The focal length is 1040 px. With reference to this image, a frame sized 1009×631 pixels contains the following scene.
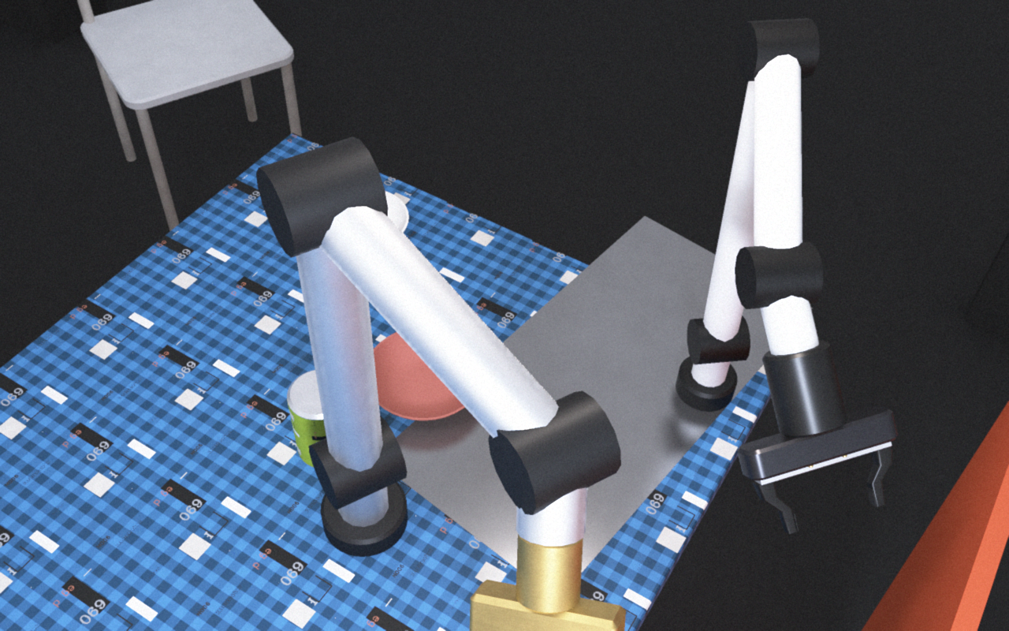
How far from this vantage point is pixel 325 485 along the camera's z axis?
1119mm

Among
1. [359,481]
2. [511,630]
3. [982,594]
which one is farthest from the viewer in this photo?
[359,481]

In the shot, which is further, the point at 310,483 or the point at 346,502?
the point at 310,483

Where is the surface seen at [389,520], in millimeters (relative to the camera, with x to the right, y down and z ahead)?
(-131, 233, 1184)

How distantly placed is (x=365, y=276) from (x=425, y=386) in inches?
21.39

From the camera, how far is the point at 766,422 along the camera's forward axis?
2.473m

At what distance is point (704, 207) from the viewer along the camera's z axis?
117.31 inches

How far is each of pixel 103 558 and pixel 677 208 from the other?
2.110 metres

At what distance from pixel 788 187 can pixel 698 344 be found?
341mm

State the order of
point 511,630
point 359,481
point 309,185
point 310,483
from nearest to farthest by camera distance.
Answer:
point 309,185 < point 511,630 < point 359,481 < point 310,483

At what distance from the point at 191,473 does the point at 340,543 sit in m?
0.222

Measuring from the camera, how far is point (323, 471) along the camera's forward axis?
1.098 metres

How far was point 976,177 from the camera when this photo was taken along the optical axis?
10.175 ft

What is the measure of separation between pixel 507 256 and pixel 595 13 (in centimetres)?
235.6

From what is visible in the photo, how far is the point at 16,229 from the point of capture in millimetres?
2839

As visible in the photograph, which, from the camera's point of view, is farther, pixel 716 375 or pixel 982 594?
pixel 716 375

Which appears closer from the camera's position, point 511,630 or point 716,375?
point 511,630

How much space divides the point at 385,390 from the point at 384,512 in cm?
20.2

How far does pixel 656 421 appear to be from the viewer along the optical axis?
1330mm

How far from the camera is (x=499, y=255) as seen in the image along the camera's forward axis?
5.002 feet

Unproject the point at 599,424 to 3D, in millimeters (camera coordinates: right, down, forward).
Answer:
(76, 88, 833)

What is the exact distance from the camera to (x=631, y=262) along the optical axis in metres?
1.522

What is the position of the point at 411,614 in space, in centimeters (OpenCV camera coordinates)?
(-10.2, 33.0, 114.5)
